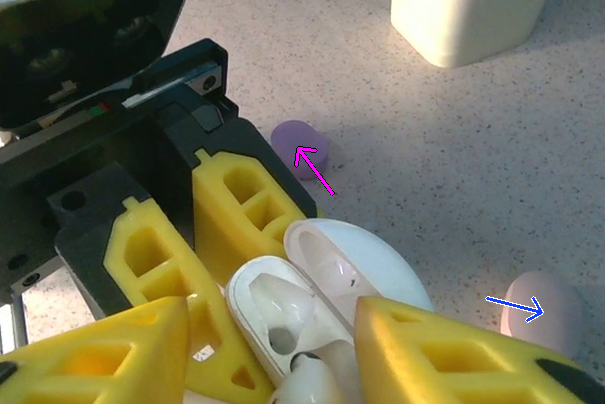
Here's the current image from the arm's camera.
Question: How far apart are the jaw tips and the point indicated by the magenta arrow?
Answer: Roughly 28.2 centimeters.

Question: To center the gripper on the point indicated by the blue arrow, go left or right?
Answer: Right.

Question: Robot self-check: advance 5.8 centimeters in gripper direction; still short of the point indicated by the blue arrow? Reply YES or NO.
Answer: YES.

